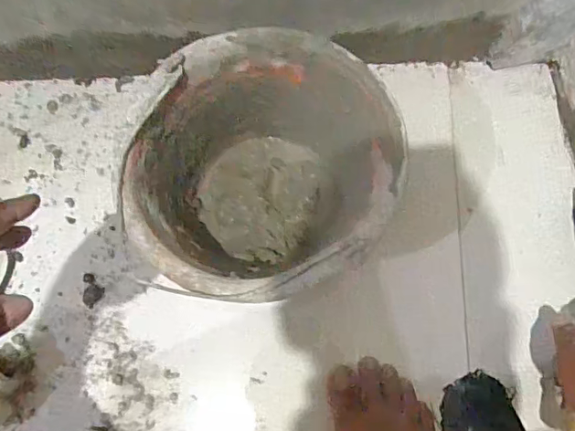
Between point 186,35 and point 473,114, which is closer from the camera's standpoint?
point 186,35

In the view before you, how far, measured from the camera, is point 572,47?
589mm

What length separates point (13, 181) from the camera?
604mm

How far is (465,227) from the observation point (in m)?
0.605

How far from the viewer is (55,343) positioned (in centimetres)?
56.8

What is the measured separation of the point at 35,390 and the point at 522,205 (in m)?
0.586

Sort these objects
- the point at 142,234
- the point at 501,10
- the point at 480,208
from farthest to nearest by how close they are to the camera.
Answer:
the point at 480,208, the point at 501,10, the point at 142,234

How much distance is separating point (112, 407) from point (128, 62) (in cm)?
38.8

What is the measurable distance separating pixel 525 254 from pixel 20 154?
0.601 m

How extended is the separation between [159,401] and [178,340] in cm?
6.7

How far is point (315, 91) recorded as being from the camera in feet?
1.703

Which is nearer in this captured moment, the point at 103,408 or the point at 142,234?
the point at 142,234

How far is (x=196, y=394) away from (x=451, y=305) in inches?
11.93

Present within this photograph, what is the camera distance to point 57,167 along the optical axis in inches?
24.00

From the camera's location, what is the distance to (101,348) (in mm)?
570

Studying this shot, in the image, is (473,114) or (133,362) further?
(473,114)

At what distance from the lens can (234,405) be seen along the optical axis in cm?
56.5

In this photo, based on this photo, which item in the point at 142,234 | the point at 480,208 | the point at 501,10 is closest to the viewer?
the point at 142,234

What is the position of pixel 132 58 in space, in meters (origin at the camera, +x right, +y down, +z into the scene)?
(-0.178, -0.180, 0.591)

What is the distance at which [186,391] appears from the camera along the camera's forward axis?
1.856ft

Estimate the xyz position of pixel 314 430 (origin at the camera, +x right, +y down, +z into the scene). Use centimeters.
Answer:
(2.9, 23.3, 56.0)

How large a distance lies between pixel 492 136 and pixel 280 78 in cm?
28.2

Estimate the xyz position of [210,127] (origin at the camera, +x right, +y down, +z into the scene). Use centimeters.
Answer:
(-8.4, -9.7, 56.7)
